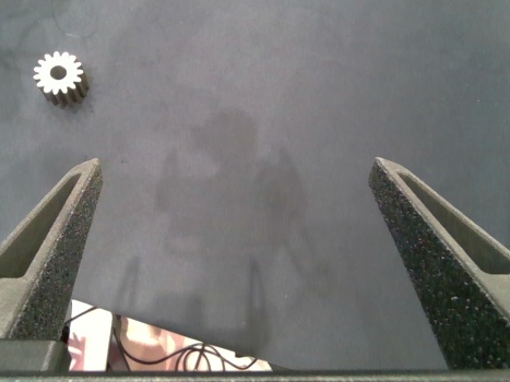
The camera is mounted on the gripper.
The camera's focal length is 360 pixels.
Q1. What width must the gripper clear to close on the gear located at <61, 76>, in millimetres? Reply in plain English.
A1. Edge to edge, the gear located at <61, 76> spans 41mm.

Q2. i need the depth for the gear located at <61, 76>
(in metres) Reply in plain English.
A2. Seen from the camera, the gear located at <61, 76> lies at a depth of 0.319m.

